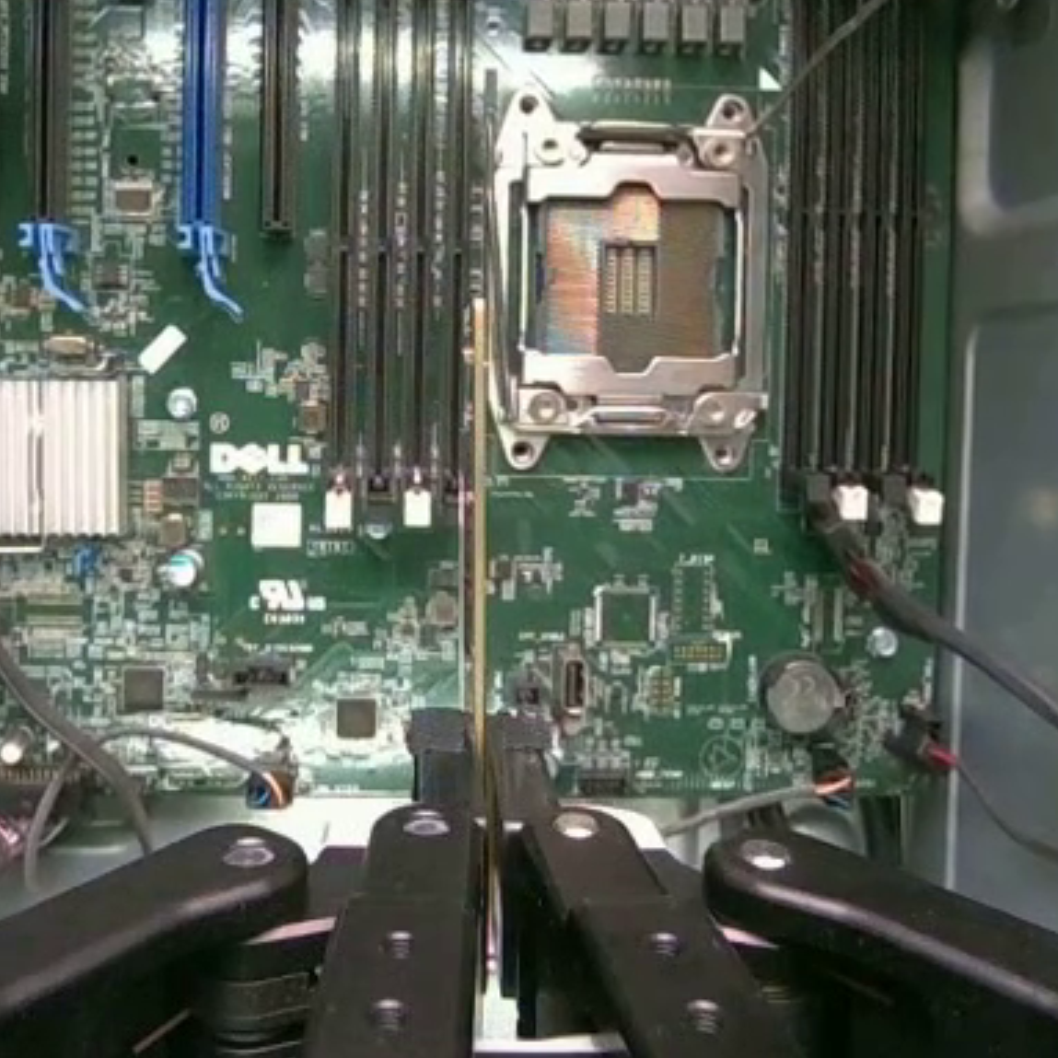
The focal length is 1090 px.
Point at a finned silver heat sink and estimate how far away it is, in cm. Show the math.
Position in the image: (37, 457)
Opposite edges: (38, 379), (38, 537)
Span in the image = 537 - 379 = 158 px
Actual span ~ 4.2 cm
Depth = focal length * actual span / span in the image = 1090 * 4.2 / 158 = 29.0 cm
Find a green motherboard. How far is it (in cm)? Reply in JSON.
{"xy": [277, 542], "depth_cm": 29.9}
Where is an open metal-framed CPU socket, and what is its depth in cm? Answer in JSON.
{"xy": [633, 277], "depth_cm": 29.8}
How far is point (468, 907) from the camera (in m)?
0.092
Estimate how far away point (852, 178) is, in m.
0.300
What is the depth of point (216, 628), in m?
0.300
